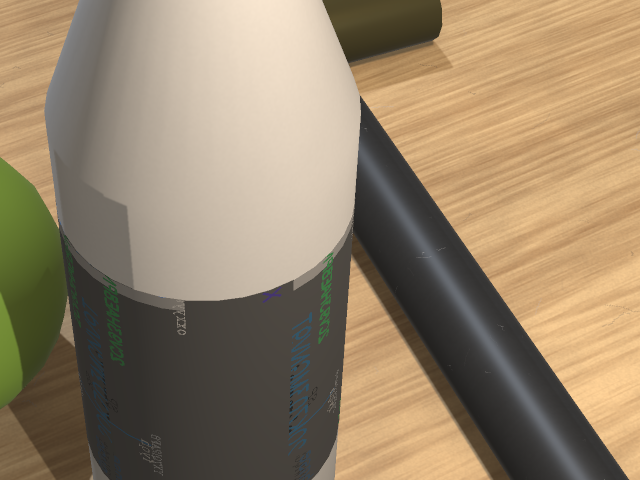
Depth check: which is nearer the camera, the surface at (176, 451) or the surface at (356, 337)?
The surface at (176, 451)
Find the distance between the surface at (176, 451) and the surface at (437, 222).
13.4 centimeters
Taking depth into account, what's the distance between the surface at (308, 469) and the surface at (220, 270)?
8.0 centimeters
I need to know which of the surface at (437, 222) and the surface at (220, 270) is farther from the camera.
The surface at (437, 222)
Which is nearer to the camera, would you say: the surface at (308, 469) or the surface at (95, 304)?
The surface at (95, 304)
